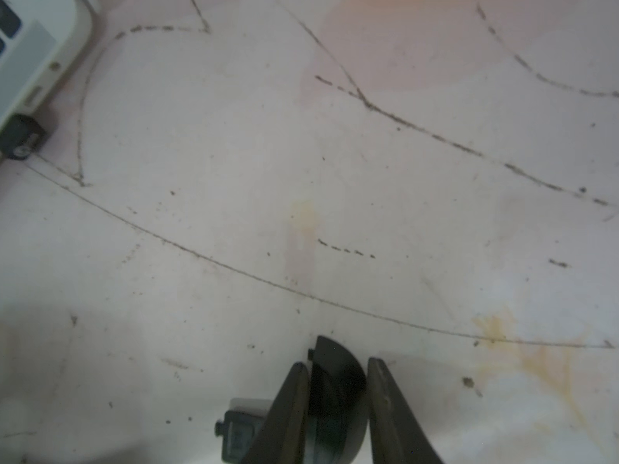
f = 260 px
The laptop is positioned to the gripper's left.
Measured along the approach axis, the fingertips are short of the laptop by 4.0 centimeters.
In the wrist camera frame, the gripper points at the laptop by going up.
